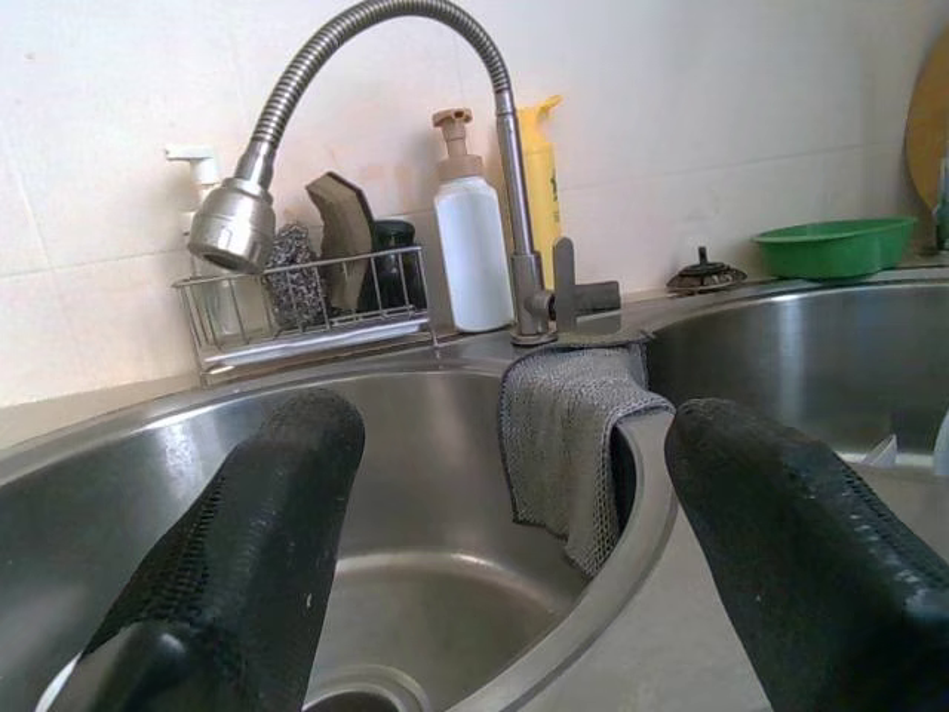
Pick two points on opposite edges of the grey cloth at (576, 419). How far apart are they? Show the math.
True size ≈ 14.8 cm
Edges: (533, 524), (611, 335)
Size in the image = √((611 − 533)² + (524 − 335)²) = 204 px
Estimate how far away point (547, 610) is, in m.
0.414
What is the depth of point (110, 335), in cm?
52.8
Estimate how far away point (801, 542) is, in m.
0.066
